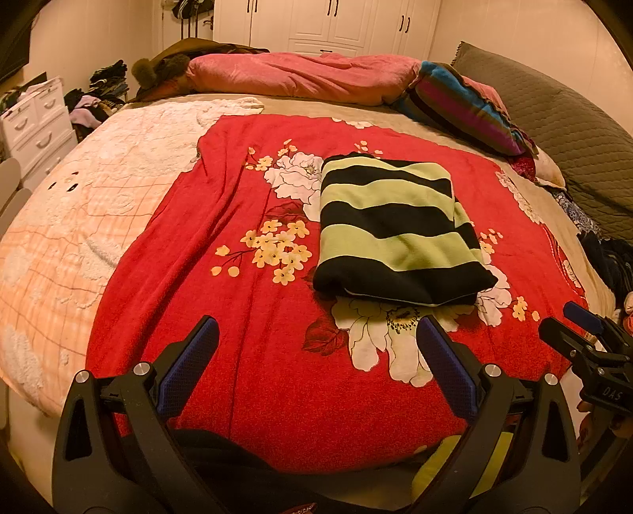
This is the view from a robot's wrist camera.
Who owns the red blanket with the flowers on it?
The photo doesn't show who owns the blanket, so I can't tell.
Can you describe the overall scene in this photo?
The photo shows a bedroom with a large bed covered by a red floral blanket, with a folded striped cloth item lying on top. Other bedding and cushions are spread around the bed, and white cabinets stand along the back wall. Black gripper jaws with dark pads are visible in the foreground.
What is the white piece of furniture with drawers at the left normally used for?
Storing clothes and other belongings
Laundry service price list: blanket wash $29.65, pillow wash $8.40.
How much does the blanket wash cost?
The blanket wash costs $29.65.
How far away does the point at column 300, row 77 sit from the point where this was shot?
70.8 cm.
